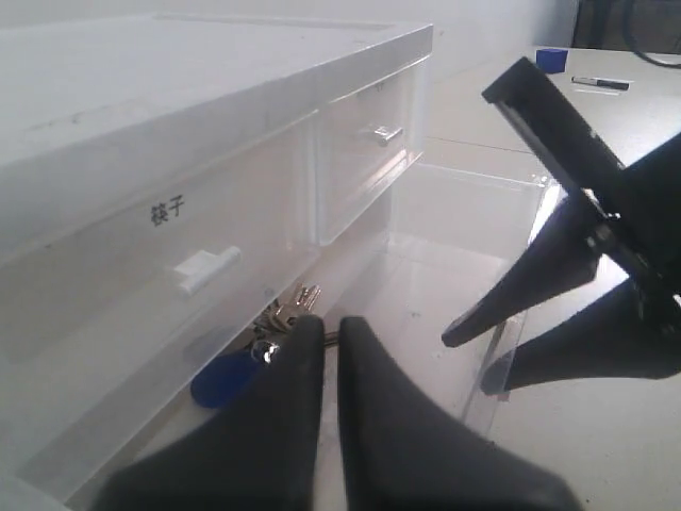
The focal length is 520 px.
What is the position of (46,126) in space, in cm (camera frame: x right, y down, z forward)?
(-5.4, -2.0, 9.8)

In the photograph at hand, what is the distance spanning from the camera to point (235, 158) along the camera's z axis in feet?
0.437

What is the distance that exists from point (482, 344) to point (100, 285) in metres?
0.357

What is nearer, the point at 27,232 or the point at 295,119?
the point at 27,232

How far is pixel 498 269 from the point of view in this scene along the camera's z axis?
508 mm

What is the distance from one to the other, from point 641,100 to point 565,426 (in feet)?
2.960

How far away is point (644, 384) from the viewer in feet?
1.220

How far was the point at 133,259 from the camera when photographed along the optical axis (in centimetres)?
11.1

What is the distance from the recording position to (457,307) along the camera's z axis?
0.458 meters

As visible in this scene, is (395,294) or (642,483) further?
(395,294)

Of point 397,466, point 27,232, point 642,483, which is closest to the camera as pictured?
point 397,466

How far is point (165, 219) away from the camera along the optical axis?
117 millimetres

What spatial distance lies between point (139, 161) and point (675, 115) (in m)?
1.054

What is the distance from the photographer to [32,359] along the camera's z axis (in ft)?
0.317

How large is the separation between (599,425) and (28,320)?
1.158 feet

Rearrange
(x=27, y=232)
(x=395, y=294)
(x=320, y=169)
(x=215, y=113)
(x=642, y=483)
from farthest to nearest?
1. (x=395, y=294)
2. (x=642, y=483)
3. (x=320, y=169)
4. (x=215, y=113)
5. (x=27, y=232)

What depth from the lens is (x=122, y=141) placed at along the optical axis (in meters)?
0.099

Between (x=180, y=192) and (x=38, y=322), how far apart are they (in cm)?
3.9

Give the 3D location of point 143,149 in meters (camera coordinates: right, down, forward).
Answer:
(-0.038, -0.016, 0.104)

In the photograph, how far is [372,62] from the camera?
0.186m

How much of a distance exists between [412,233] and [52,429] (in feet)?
1.628

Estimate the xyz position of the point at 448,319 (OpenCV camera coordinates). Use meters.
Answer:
(0.093, 0.075, 0.442)

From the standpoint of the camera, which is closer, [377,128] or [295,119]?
[295,119]
